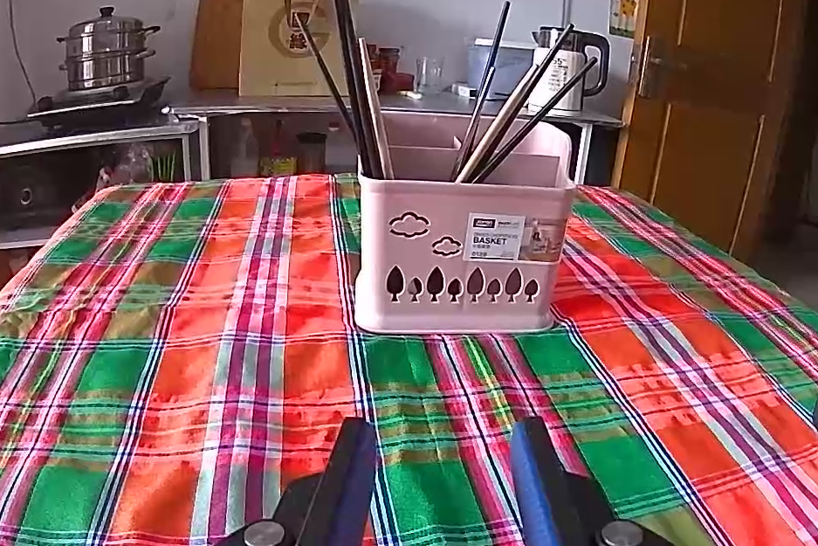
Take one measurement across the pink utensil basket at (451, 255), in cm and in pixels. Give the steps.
Actual span: about 13.8 cm
Edges: (361, 222), (565, 229)
Span in the image = sqrt((565 - 361)^2 + (229 - 222)^2) = 204 px
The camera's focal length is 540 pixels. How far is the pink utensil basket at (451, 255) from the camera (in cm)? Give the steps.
Depth = focal length * actual span / span in the image = 540 * 13.8 / 204 = 36.5 cm
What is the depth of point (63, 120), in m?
1.024
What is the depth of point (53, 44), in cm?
122.7
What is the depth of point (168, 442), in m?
0.253
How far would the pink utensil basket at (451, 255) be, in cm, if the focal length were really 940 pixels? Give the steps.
Depth = focal length * actual span / span in the image = 940 * 13.8 / 204 = 63.6 cm
